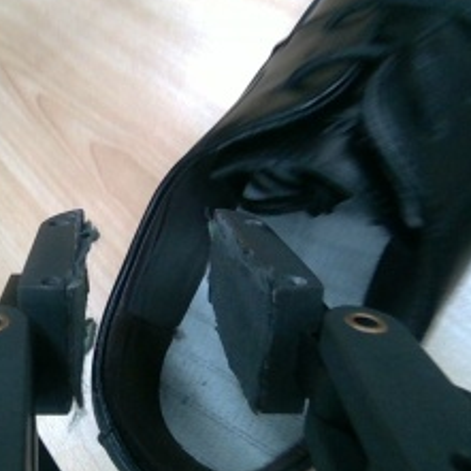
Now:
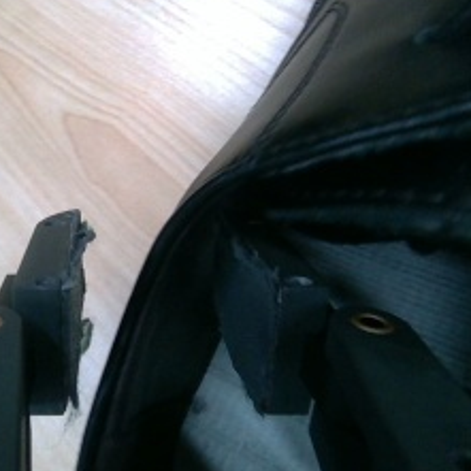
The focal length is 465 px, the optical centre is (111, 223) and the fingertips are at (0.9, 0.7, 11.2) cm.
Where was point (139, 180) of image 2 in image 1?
[145, 192]
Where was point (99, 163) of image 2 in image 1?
[116, 179]
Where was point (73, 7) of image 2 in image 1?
[102, 68]
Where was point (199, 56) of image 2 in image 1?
[192, 105]
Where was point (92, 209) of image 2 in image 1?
[109, 214]
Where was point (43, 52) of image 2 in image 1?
[77, 99]
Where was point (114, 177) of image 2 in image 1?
[126, 190]
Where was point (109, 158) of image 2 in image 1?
[124, 176]
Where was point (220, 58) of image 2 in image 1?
[207, 107]
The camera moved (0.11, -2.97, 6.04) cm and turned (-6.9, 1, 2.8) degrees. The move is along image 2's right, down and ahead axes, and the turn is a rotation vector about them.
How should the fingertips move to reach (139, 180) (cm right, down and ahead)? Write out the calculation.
In image 1: (145, 192)
Lens distortion: small
Without the rotation = (145, 192) rotated by (6.9, -1, -2.8) degrees = (134, 134)
Parallax in y = 134 - 180 = -46 px
Pixels from centre = 134 - 223 = -89 px
Depth = (focal length * move down - pixels from centre * move ahead) / parallax = (465 * (-2.97) - (-89) * 6.04) / (-46) = (-1381.05 - (-537.56)) / (-46) = -843.49 / (-46) = 18.3 cm
Right of the camera = (x - centre x) * depth / focal length = (139 - 111) * 18.3 / 465 = 1.1 cm
Down from the camera = (y - centre y) * depth / focal length = (180 - 223) * 18.3 / 465 = -1.7 cm
From the fingertips = (right, down, depth) - fingertips = (1.1, -1.7, 18.3) - (0.9, 0.7, 11.2) = (0.2, -2.4, 7.1) cm
If I closed now, would that point be between the fingertips? no
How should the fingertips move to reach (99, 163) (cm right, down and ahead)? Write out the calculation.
In image 1: (116, 179)
Lens distortion: small
Without the rotation = (116, 179) rotated by (6.9, -1, -2.8) degrees = (104, 122)
Parallax in y = 122 - 163 = -41 px
Pixels from centre = 122 - 223 = -101 px
Depth = (focal length * move down - pixels from centre * move ahead) / parallax = (465 * (-2.97) - (-101) * 6.04) / (-41) = (-1381.05 - (-610.04)) / (-41) = -771.01 / (-41) = 18.8 cm
Right of the camera = (x - centre x) * depth / focal length = (99 - 111) * 18.8 / 465 = -0.5 cm
Down from the camera = (y - centre y) * depth / focal length = (163 - 223) * 18.8 / 465 = -2.4 cm
From the fingertips = (right, down, depth) - fingertips = (-0.5, -2.4, 18.8) - (0.9, 0.7, 11.2) = (-1.4, -3.1, 7.6) cm
If I closed now, would that point be between the fingertips? no
